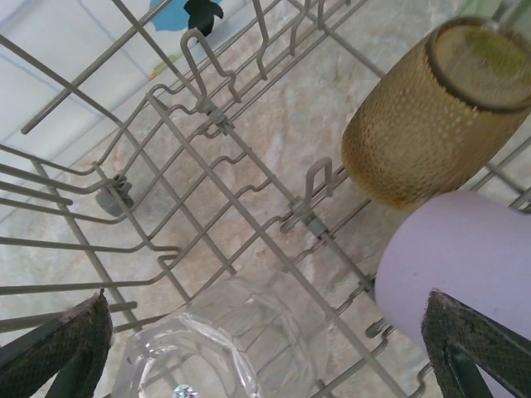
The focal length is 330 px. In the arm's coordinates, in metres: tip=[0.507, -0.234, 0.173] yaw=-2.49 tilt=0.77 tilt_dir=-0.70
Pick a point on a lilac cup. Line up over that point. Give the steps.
Lilac cup: at (456, 257)
Where the gripper would land: (313, 296)
Offset right in the picture ~ 0.072 m
Offset up in the picture ~ 0.019 m
Picture right, in the arm's axes = (cos(yaw), sin(yaw)) = (cos(-2.49), sin(-2.49)) = (-0.795, -0.606)
Picture up, in the arm's axes = (-sin(yaw), cos(yaw)) = (0.606, -0.795)
Move = offset right * picture right + offset up * picture up = 0.072 * (-0.795, -0.606) + 0.019 * (0.606, -0.795) = (-0.046, -0.059) m
Goal = tip + move = (0.507, -0.234) + (-0.046, -0.059) = (0.461, -0.293) m
Length of the move = sqrt((-0.046)**2 + (-0.059)**2) = 0.075 m
Lined up before moving (within 0.02 m)? 0.075 >= 0.02, so no
